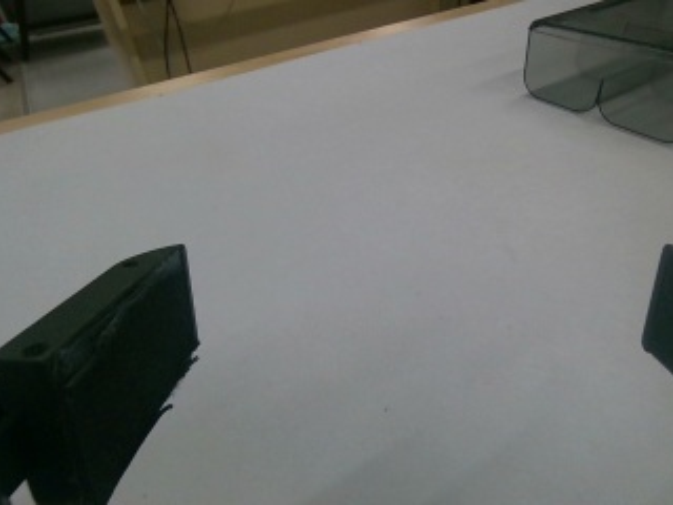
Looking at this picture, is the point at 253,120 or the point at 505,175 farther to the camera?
the point at 253,120

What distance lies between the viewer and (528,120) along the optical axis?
29.0 centimetres

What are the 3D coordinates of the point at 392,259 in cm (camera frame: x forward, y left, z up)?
(19.9, -2.5, -0.3)

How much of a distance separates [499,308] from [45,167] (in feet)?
0.946

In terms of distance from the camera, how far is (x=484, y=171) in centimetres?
24.8

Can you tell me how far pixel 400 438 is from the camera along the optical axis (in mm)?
136

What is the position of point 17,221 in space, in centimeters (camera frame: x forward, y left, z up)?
(25.3, 16.8, 1.6)

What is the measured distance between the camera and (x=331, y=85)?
1.223 feet

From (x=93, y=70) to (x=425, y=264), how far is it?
9.609 ft

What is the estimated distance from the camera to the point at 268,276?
0.199 meters

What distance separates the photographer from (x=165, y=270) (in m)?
0.082

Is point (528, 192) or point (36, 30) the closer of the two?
point (528, 192)

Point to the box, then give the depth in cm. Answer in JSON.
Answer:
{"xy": [671, 64], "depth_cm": 22.8}

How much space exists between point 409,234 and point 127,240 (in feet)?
0.448

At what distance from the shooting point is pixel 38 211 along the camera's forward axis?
26.0cm

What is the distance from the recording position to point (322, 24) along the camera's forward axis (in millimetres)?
1611

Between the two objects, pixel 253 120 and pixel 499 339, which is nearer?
pixel 499 339

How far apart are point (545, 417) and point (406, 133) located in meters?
0.204
